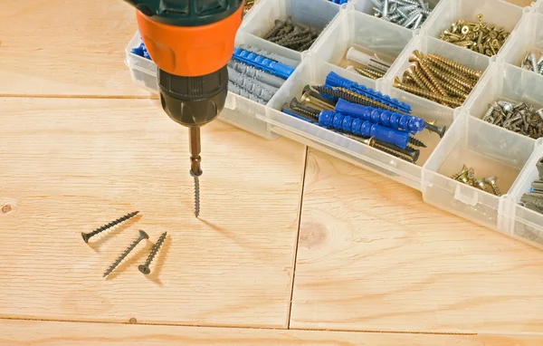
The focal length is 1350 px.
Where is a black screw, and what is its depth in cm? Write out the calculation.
Position in the image: (107, 226)
Endpoints: (83, 238), (138, 211)
Size in the image = sqrt((138 - 83)^2 + (238 - 211)^2) = 61 px
Actual size: about 3.6 cm
Distance = focal length * actual size / size in the image = 1350 * 3.6 / 61 = 79.7 cm
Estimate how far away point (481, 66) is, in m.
0.861
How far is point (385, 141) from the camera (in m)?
0.815
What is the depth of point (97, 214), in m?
0.806
